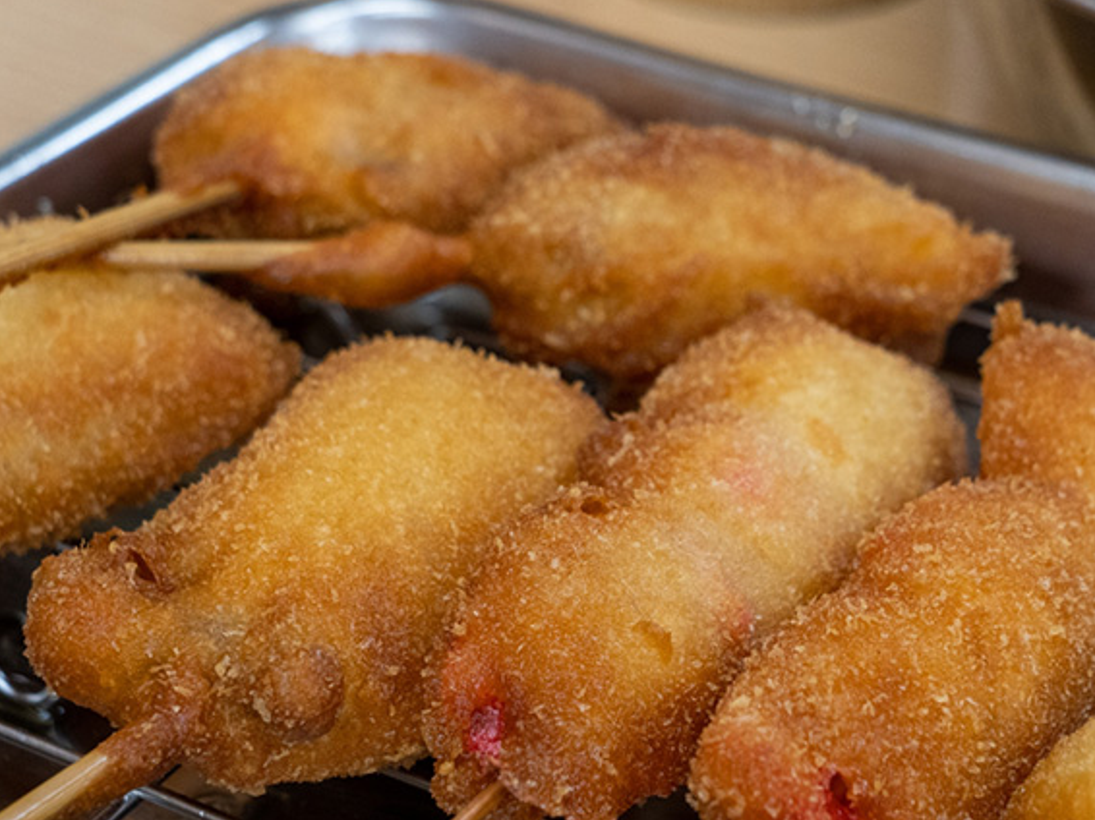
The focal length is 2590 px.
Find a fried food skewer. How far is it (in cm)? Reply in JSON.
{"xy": [252, 175], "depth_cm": 28.3}
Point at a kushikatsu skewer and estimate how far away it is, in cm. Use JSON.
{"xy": [509, 209], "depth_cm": 28.1}
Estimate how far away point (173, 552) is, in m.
0.24
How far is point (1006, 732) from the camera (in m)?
0.23
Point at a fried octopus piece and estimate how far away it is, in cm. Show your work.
Location: (680, 250)
Opposite edges: (254, 277), (1006, 242)
Size in pixels = sqrt((1006 - 254)**2 + (277 - 242)**2) = 753 px
Real size ~ 8.0 cm
Distance = focal length * real size / size in pixels = 2590 * 8.0 / 753 = 27.5 cm
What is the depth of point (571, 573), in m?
0.23
